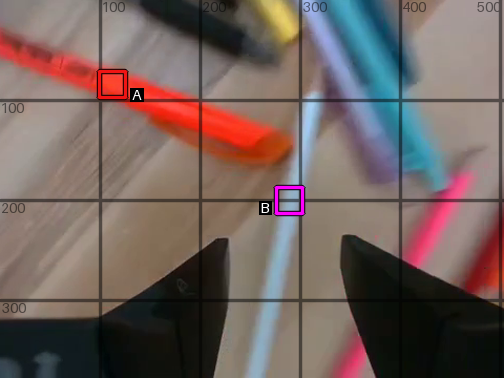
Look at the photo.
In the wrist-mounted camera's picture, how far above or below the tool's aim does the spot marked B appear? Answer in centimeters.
up by 0.7

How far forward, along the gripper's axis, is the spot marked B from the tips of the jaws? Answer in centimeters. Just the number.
2.8

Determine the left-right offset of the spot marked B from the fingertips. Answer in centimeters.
right by 0.4

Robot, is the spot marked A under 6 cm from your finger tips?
nope

